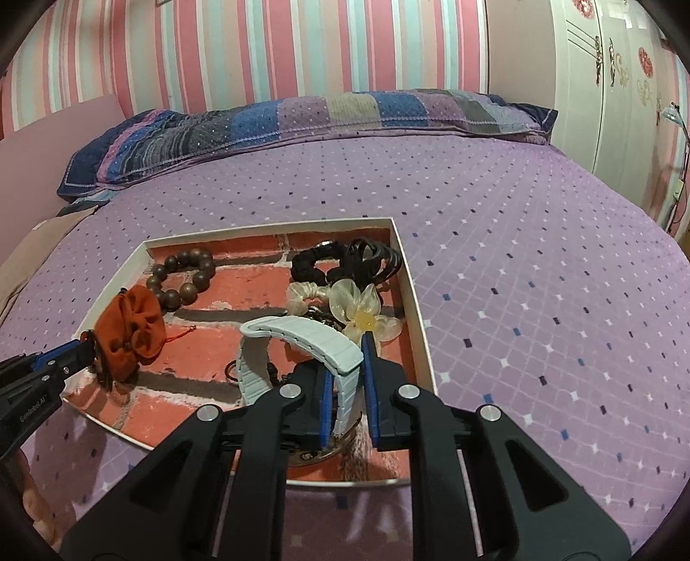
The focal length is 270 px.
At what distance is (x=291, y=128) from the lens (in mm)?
746

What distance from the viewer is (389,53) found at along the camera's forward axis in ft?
3.48

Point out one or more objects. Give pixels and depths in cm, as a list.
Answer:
- white watch (302, 337): 10.0 cm

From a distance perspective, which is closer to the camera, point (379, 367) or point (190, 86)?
point (379, 367)

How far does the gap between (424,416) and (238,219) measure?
1.244ft

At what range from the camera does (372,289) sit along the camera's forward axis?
0.20 metres

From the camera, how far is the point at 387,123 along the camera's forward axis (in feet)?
2.50

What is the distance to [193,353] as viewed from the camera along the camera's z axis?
19.6 cm

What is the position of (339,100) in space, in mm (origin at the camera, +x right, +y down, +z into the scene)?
(-17, -590, 765)

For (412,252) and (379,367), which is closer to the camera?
(379,367)

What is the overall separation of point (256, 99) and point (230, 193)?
43.75 inches

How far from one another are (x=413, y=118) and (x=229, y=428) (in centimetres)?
94.4

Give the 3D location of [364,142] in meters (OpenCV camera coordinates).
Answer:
(0.059, -0.383, 0.707)

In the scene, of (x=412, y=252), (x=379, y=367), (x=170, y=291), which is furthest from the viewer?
(x=412, y=252)

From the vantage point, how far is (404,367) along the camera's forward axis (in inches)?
7.05

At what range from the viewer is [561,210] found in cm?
35.8

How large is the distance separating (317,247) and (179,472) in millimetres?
243

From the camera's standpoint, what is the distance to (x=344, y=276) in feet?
0.67
